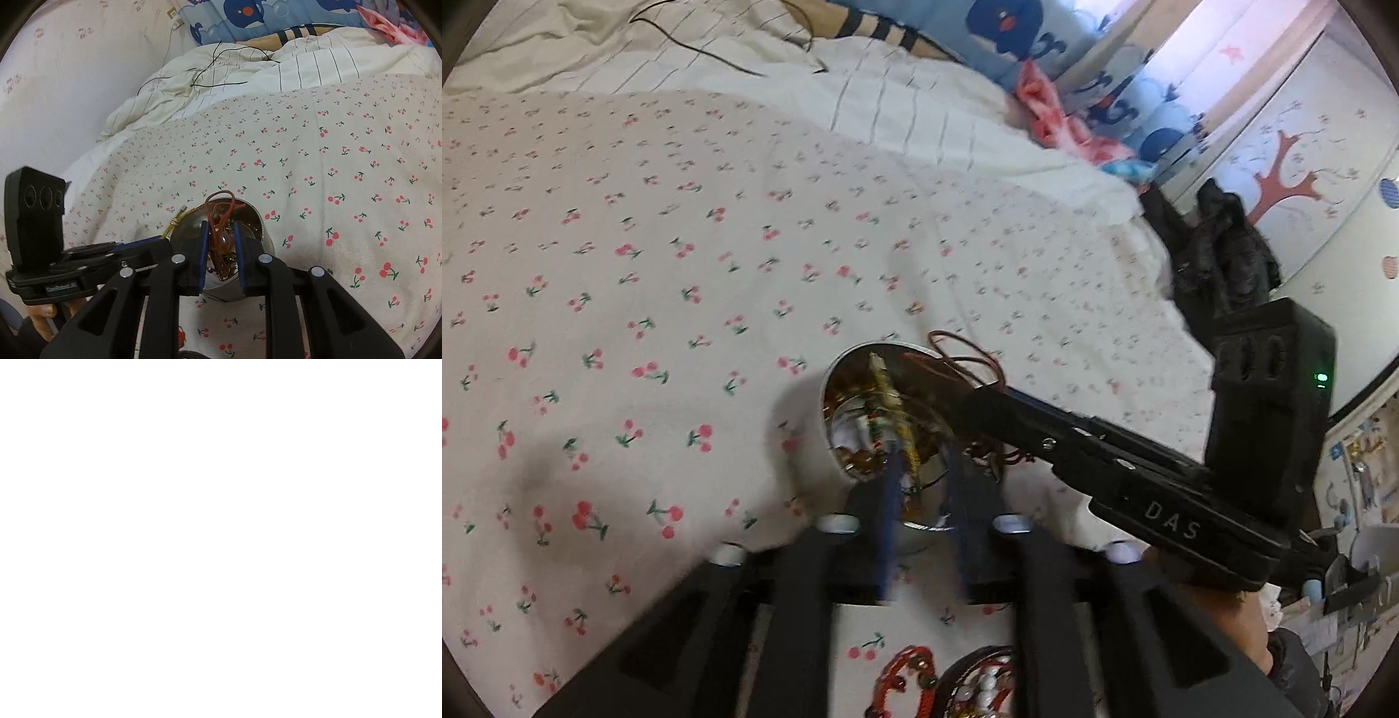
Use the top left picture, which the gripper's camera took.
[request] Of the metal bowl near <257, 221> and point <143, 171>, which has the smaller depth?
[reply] The metal bowl near <257, 221> sits closer.
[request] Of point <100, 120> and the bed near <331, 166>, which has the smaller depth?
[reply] The bed near <331, 166> sits closer.
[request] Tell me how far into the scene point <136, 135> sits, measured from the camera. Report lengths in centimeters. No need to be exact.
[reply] Somewhere near 55 cm.
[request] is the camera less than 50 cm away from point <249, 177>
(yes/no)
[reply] yes
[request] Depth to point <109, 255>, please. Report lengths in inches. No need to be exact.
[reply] Maybe 4 in.
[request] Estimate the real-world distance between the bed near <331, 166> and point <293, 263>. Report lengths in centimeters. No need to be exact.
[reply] approx 12 cm
